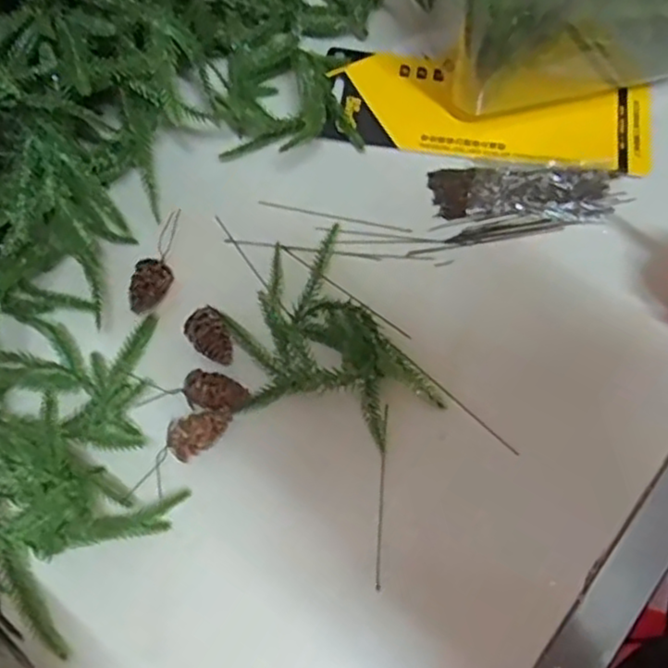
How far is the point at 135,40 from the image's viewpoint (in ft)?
1.384

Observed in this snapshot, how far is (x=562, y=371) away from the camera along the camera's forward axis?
16.47 inches

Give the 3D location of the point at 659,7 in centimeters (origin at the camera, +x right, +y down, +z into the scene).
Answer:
(18.3, -18.3, 39.7)

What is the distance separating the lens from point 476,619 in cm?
36.6

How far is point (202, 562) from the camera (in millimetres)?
380

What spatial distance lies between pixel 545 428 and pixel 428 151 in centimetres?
19.7

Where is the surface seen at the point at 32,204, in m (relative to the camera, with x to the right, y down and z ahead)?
(-0.168, -0.072, 0.394)

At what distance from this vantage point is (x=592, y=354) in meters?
0.423

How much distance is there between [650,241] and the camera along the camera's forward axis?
0.442 m

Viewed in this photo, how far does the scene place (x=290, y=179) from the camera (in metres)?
0.462

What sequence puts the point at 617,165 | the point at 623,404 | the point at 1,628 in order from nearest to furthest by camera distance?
the point at 1,628
the point at 623,404
the point at 617,165

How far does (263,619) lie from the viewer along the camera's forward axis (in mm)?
371

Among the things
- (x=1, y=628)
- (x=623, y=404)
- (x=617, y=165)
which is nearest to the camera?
(x=1, y=628)

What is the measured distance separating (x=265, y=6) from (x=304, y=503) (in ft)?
1.037

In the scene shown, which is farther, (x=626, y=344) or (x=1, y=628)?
(x=626, y=344)

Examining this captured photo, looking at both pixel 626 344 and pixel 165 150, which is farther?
pixel 165 150

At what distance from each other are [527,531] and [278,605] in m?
0.139

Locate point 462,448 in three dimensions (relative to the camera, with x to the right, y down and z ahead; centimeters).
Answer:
(7.2, 6.5, 39.9)

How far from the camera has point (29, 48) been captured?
39.3 centimetres

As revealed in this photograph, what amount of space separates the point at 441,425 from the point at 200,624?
169 millimetres

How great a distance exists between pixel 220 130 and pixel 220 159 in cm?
2.6

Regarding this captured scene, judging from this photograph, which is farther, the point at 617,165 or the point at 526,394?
the point at 617,165

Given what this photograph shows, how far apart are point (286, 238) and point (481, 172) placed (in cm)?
13.3
